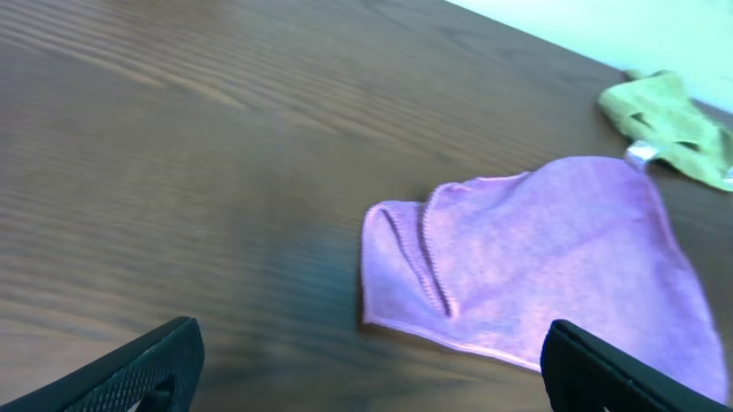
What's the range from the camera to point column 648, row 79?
Maybe 0.581 m.
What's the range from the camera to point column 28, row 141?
Maybe 0.215 m.
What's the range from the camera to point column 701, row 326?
Maybe 0.320 m.
